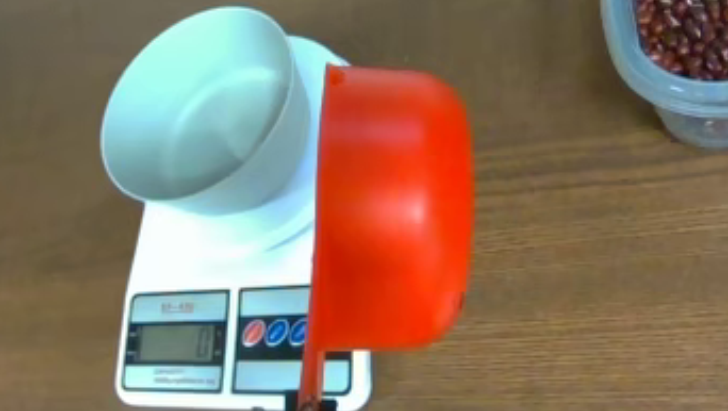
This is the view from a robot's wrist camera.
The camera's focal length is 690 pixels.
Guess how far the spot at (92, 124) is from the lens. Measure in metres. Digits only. 0.518
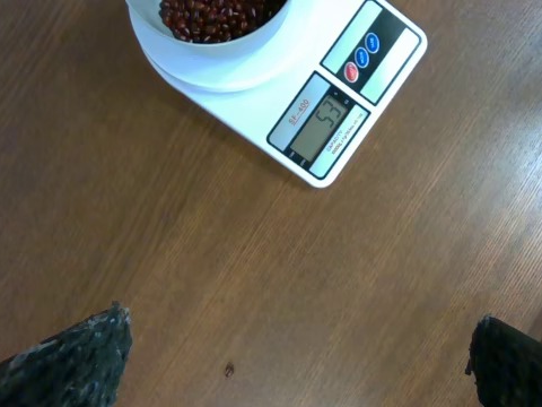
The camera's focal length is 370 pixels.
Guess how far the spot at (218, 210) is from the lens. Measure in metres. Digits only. 0.313
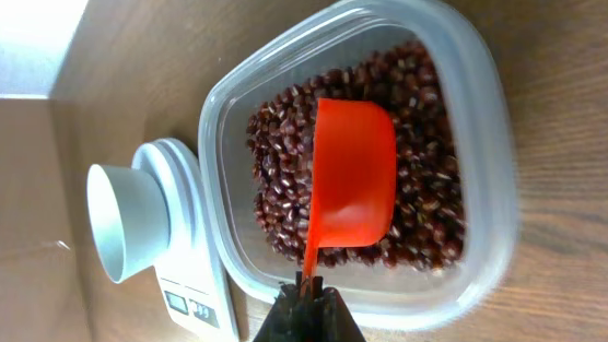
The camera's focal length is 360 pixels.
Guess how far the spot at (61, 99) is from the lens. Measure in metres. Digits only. 0.902
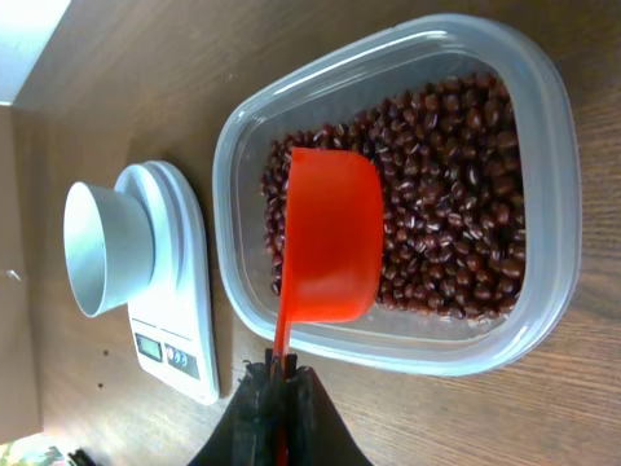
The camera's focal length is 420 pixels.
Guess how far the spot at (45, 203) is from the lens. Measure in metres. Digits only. 0.808
